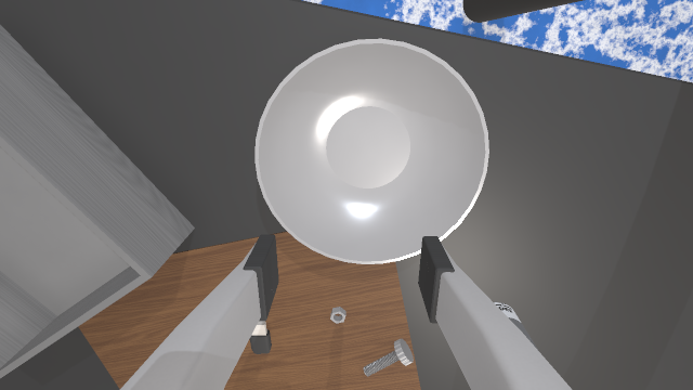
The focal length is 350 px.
In three-dimensional space, how far apart are the bowl @ x=371, y=151 and the plug @ x=261, y=339, in cm?
25.8 centimeters
How far into the scene is the bowl @ x=371, y=151, counting from the camera, in cm?
32.8 centimeters
How far is the nut @ x=336, y=317 from where the picture was taken, in cm?
40.6 centimeters
Can you tell how far the bolt @ x=390, y=358 is from the camera, in cm?
41.0 centimeters
Find which of the plug @ x=261, y=339 and point x=332, y=164 lies farther from the camera.
the plug @ x=261, y=339
In this picture, how far from the camera is point x=495, y=217, in cm?
35.9 centimeters
